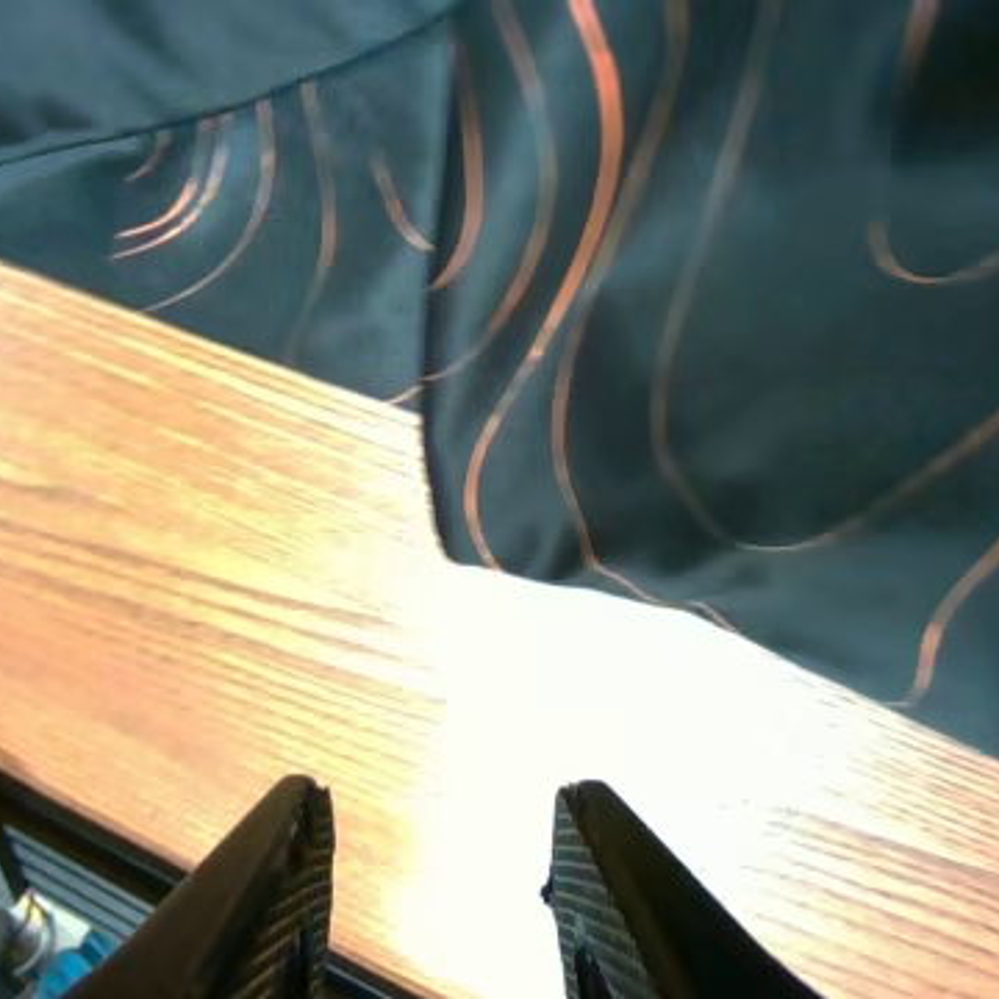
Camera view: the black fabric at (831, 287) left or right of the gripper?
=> right
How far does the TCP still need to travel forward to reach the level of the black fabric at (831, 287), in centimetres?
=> 5.8
